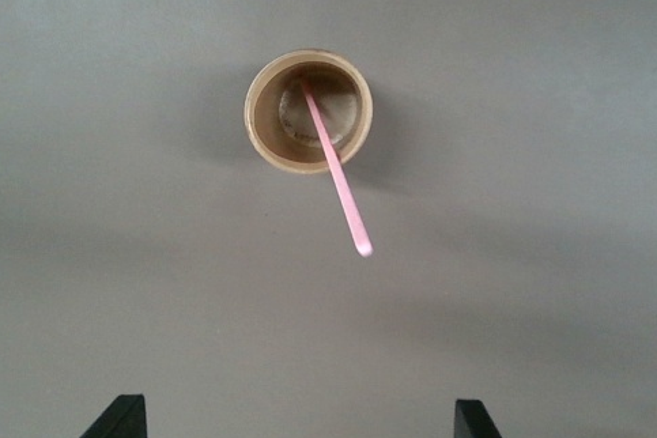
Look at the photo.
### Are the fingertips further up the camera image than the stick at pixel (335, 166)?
Nope.

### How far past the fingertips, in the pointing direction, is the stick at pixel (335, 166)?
It's 7.2 inches.

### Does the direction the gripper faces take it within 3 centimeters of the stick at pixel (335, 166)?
Nope

